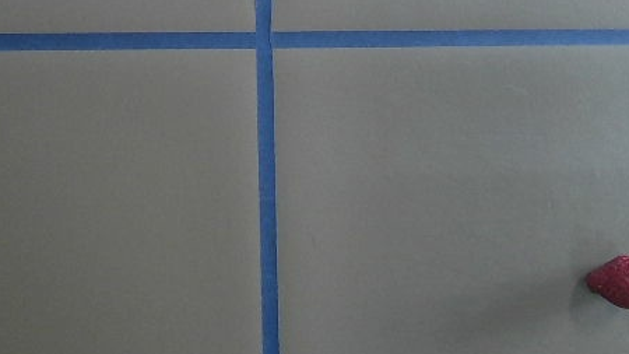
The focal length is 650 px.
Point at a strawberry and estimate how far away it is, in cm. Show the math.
Pixel: (624, 280)
Opposite edges: (619, 256), (623, 307)
Size in pixels = sqrt((623 - 619)**2 + (307 - 256)**2) = 51 px
Physical size ~ 2.9 cm
Distance = focal length * physical size / size in pixels = 650 * 2.9 / 51 = 37.0 cm
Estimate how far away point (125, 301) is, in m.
0.379
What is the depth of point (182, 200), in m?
0.381
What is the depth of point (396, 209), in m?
0.392
